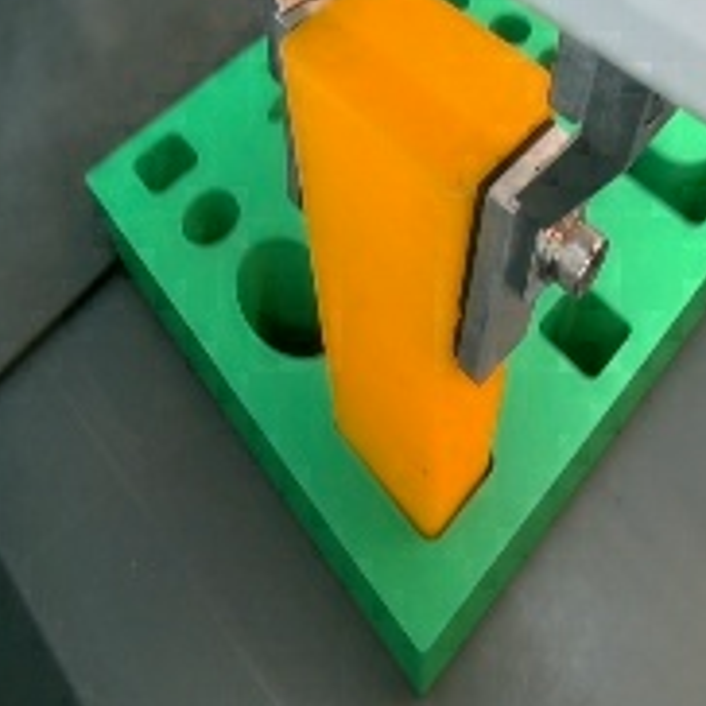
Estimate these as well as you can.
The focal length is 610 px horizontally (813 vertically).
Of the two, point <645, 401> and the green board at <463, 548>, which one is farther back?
point <645, 401>
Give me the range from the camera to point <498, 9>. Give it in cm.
32.2 centimetres
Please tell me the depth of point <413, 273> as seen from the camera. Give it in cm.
12.8 centimetres
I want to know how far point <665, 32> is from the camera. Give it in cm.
6.5 centimetres
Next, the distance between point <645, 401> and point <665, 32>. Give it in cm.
23.4 centimetres
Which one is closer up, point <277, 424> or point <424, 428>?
point <424, 428>
